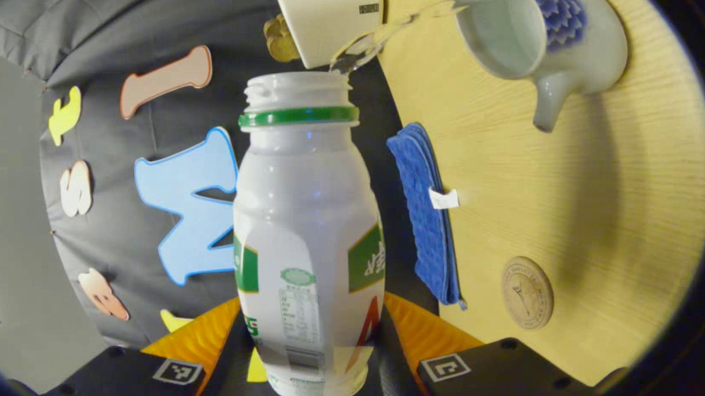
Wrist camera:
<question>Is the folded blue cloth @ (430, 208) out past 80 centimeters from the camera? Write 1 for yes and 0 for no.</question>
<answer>0</answer>
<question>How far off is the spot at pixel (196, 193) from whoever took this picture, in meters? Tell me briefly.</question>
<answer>The range from the camera to the spot at pixel (196, 193) is 0.555 meters.</answer>
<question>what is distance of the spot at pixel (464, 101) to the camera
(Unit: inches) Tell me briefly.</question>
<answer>The camera is separated from the spot at pixel (464, 101) by 10.9 inches.</answer>
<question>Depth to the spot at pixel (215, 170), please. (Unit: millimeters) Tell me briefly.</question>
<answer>Along the camera's viewing axis, the spot at pixel (215, 170) is 545 millimeters out.</answer>
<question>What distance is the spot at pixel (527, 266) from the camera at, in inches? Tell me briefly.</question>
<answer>In this image, the depth of the spot at pixel (527, 266) is roughly 9.0 inches.</answer>
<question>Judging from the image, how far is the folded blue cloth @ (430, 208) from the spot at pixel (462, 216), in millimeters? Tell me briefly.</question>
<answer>The distance from the folded blue cloth @ (430, 208) to the spot at pixel (462, 216) is 68 millimeters.</answer>
